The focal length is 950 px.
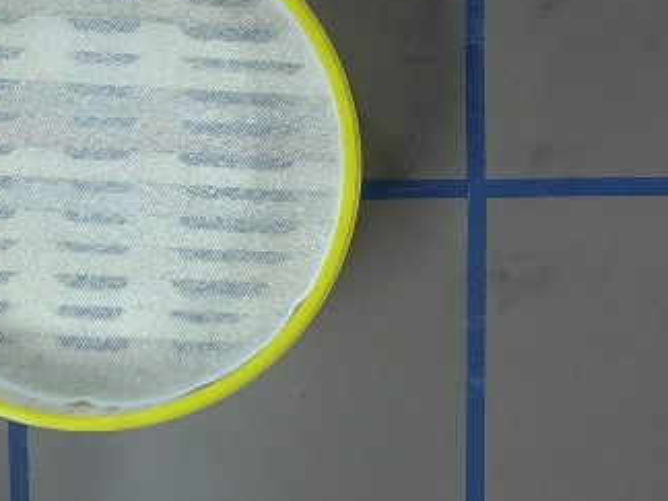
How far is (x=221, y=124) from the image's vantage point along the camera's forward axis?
0.414m

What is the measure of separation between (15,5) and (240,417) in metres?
0.241

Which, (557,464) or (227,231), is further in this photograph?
(557,464)

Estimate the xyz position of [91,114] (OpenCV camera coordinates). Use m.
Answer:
(-0.105, -0.059, 0.416)

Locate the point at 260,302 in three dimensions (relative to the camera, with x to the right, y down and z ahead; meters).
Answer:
(-0.032, 0.022, 0.422)

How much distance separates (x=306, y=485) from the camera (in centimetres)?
52.4

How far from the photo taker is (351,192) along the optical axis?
40.0 centimetres

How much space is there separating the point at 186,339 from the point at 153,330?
0.015 metres

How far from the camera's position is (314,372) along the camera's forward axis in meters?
0.517

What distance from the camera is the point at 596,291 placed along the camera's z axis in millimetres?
507

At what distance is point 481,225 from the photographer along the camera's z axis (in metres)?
0.505

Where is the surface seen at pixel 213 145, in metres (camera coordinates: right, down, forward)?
(-0.052, -0.046, 0.415)

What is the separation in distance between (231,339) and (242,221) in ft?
0.171

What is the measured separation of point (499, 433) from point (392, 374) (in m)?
0.067

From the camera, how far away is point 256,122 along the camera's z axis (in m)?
0.413

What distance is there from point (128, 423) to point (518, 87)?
25.6 centimetres

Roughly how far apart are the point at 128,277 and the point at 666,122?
0.942 ft

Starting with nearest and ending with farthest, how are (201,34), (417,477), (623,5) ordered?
(201,34) < (623,5) < (417,477)

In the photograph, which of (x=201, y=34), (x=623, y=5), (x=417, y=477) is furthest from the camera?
(x=417, y=477)

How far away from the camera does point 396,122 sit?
19.65 inches

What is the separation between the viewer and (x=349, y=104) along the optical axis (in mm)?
394

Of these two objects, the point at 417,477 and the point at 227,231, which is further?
the point at 417,477

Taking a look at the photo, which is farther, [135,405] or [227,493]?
[227,493]
